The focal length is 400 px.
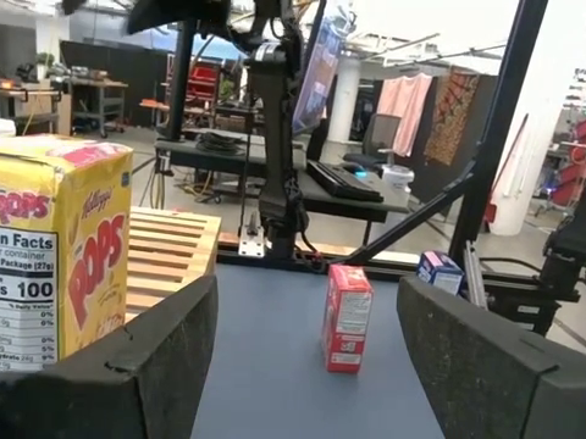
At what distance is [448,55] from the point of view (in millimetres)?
4900

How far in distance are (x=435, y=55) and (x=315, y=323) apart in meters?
5.127

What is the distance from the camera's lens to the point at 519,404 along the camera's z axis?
63 mm

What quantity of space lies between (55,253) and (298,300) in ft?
1.833

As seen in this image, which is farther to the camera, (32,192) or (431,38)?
(431,38)

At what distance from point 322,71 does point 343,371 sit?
3.071 ft

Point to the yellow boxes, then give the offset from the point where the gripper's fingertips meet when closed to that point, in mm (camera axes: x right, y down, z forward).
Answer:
(39, 245), offset (-86, -12, 13)

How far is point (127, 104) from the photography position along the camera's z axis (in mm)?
5287

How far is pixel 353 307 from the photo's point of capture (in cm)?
47.2

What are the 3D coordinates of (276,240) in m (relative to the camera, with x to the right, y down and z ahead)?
(-0.034, 0.042, 0.776)

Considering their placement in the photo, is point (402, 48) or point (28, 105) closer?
point (28, 105)

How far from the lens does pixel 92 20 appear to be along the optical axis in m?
4.807

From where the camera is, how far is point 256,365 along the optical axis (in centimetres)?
48.7

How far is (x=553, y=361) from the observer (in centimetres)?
6.3

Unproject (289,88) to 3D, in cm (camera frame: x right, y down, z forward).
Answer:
(-0.6, -20.9, 63.1)

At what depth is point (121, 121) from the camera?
5281mm

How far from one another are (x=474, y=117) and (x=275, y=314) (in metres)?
4.186

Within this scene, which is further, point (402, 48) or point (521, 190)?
point (402, 48)
